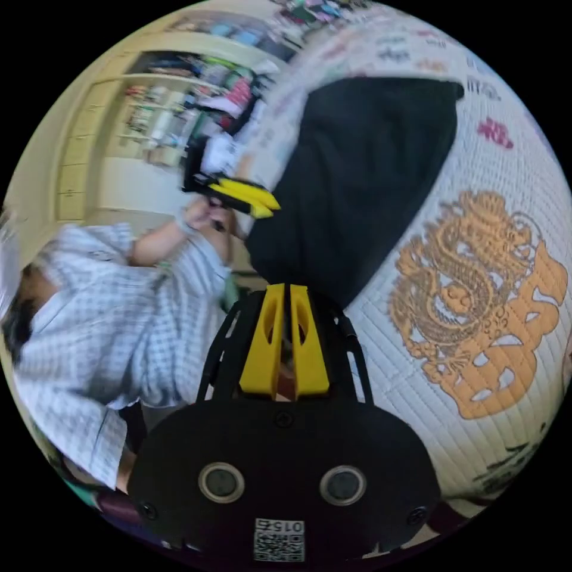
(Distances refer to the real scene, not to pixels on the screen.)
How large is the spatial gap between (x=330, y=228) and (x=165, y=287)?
364 mm

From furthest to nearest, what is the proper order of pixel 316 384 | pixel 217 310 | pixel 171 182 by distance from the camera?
1. pixel 171 182
2. pixel 217 310
3. pixel 316 384

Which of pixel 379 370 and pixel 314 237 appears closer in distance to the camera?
pixel 379 370

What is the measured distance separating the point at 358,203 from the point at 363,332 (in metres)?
0.127

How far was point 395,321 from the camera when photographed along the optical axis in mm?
120

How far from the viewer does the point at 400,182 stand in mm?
111

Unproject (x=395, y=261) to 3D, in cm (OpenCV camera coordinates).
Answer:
(9.3, -2.5, 12.4)

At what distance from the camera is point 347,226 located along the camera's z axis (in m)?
0.159

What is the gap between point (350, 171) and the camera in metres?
0.151

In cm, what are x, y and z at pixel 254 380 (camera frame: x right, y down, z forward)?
(-1.3, 3.6, 6.0)

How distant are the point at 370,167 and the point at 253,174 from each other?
344mm

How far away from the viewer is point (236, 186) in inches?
8.64

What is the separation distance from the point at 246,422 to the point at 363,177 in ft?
0.684

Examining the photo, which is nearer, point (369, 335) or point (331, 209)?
point (369, 335)

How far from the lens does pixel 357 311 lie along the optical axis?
0.150 metres

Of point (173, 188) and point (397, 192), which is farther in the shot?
point (173, 188)

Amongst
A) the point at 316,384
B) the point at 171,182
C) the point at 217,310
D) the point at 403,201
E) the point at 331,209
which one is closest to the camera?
the point at 316,384

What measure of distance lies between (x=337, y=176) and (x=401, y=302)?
0.508 ft

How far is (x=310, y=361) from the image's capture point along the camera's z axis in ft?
0.221

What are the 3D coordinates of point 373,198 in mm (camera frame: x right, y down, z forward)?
(84, -88, 134)

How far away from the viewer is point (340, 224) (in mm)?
166

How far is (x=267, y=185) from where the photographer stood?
1.011ft

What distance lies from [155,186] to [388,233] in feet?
9.363
